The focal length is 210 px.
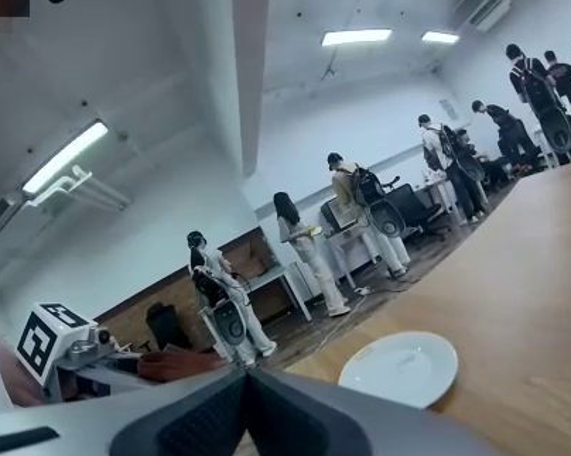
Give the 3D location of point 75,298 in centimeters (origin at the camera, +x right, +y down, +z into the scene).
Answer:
(-313.8, 95.6, 214.6)

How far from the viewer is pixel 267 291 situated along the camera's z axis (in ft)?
8.855

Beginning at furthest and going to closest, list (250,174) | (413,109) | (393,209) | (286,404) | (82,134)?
(413,109), (250,174), (393,209), (82,134), (286,404)

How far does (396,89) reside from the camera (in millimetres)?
3562

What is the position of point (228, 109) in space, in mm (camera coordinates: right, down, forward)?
(-465, -1060, 1761)

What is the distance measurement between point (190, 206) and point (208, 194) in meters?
0.302

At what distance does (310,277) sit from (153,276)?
214.2cm

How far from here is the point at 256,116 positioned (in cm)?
178.4

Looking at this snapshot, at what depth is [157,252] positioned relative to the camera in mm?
2540

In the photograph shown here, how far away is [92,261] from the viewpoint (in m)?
2.306

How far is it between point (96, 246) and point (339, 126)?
4.042 metres

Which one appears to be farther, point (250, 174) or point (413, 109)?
point (413, 109)

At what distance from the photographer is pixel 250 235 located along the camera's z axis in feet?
9.108

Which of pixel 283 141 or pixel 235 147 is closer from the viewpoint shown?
pixel 235 147

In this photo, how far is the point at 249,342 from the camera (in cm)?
185.5

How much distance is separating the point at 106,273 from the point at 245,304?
7.343 ft

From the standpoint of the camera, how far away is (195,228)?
2.672 metres

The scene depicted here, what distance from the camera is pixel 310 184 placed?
3018 mm

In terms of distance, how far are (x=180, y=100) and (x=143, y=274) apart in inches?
88.94

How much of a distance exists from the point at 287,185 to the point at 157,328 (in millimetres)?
2620

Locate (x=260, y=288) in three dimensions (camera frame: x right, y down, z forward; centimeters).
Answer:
(-31.1, 78.7, 268.2)

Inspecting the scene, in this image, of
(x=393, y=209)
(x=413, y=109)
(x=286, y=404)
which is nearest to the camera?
(x=286, y=404)

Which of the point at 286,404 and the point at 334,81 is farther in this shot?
the point at 334,81
